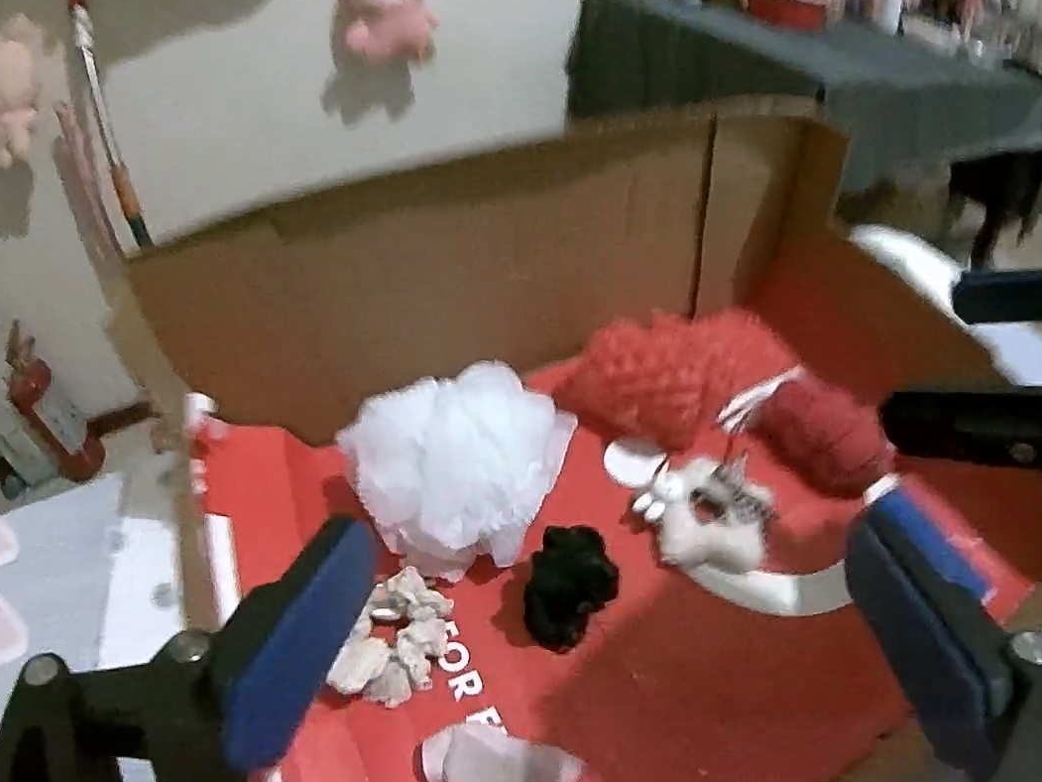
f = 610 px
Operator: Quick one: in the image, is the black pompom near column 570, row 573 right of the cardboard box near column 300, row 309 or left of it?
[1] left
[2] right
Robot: 2
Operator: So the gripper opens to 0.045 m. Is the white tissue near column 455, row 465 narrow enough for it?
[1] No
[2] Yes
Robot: 1
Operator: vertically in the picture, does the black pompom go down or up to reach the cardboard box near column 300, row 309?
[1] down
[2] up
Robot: 2
